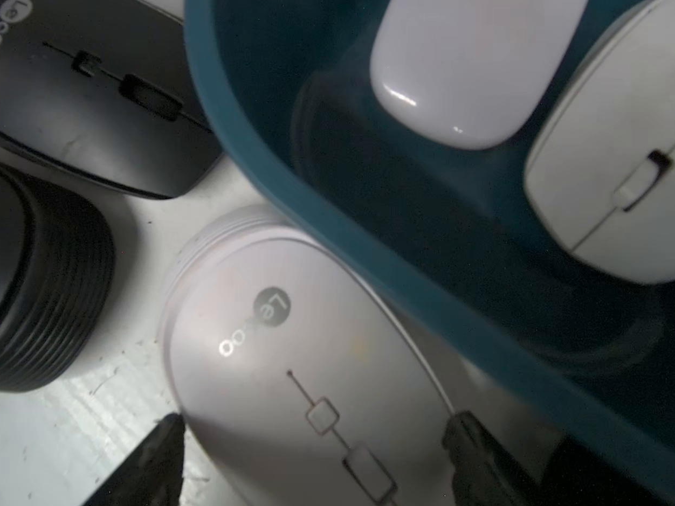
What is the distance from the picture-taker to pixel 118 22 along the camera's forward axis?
105 millimetres

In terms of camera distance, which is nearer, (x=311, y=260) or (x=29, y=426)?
(x=311, y=260)

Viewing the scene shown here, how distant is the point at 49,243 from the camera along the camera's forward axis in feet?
0.311

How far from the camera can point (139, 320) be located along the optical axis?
0.118 meters

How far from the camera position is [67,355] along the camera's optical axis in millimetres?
104

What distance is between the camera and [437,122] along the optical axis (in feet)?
0.378

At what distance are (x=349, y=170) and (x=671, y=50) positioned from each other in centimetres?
9.7

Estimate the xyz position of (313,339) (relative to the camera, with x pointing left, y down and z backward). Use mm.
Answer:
(6, 19, -91)

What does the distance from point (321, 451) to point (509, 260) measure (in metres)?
0.079

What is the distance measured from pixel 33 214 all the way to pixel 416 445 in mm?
117

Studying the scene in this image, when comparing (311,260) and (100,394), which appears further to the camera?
(100,394)

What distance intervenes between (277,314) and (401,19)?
93 millimetres

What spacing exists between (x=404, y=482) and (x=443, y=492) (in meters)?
0.012

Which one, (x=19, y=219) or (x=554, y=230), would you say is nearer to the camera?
(x=19, y=219)

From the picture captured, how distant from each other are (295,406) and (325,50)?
0.105m

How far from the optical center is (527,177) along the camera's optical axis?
11.3 centimetres

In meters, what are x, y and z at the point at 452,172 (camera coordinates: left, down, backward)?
(-0.039, -0.026, -0.125)

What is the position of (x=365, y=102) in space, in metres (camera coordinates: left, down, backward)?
(-0.010, -0.050, -0.125)

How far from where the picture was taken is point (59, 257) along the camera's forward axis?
97mm

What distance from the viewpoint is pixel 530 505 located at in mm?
70

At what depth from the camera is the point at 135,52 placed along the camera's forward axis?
0.345 feet
